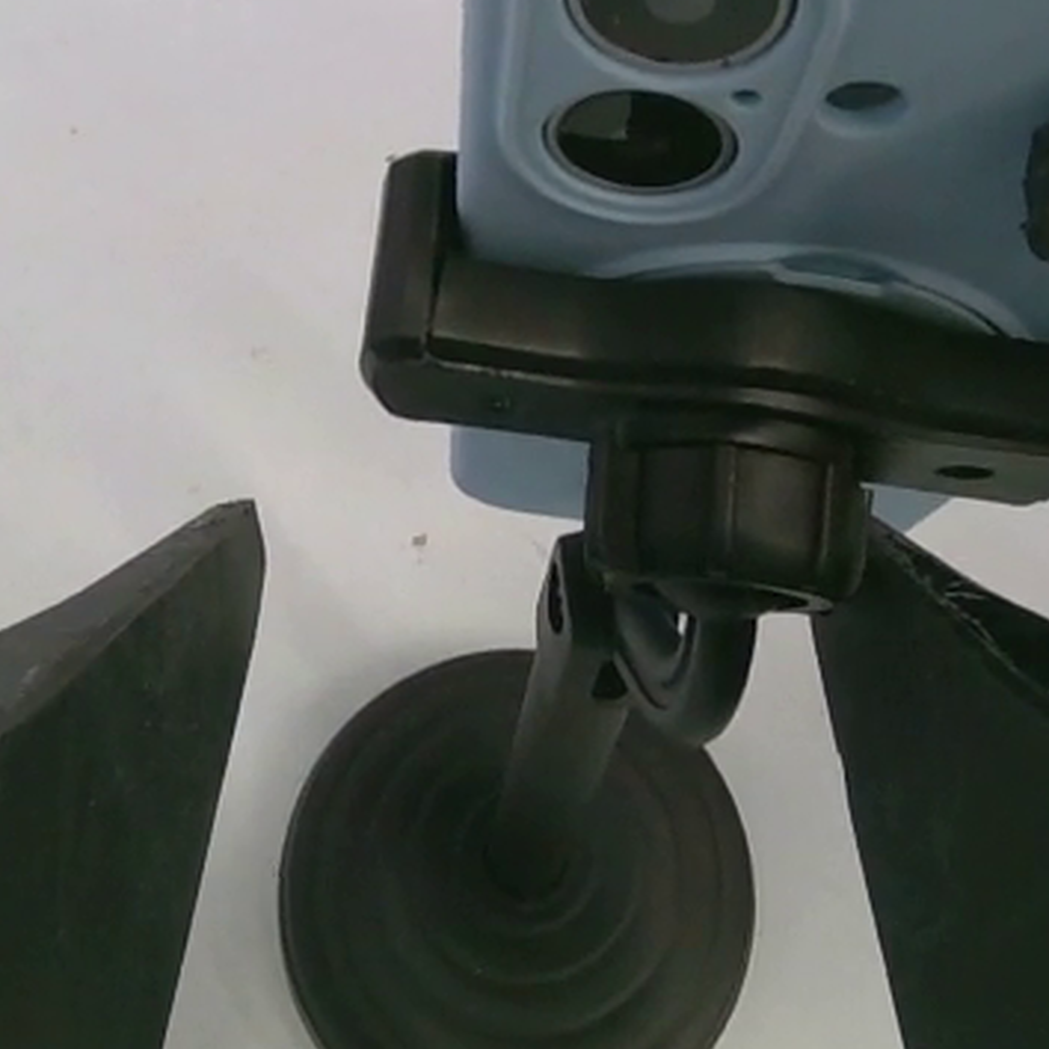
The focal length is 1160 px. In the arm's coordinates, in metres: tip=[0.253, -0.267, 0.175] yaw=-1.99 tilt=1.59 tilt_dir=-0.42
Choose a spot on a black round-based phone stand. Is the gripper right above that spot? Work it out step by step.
Black round-based phone stand: at (531, 863)
Where the gripper would land: (532, 502)
Gap right in the picture ≈ 0.014 m
Gap up in the picture ≈ 0.000 m
Picture right, in the arm's axes = (cos(yaw), sin(yaw)) = (cos(-1.99), sin(-1.99)) = (-0.407, -0.913)
Picture up, in the arm's axes = (-sin(yaw), cos(yaw)) = (0.913, -0.407)
Move = gap right * picture right + gap up * picture up = 0.014 * (-0.407, -0.913) + 0.000 * (0.913, -0.407) = (-0.006, -0.013) m
Goal = tip + move = (0.253, -0.267) + (-0.006, -0.013) = (0.247, -0.280) m
Distance to move = sqrt((-0.006)^2 + (-0.013)^2) = 0.014 m
Lined up (within 0.02 m)? 0.014 < 0.02, so yes
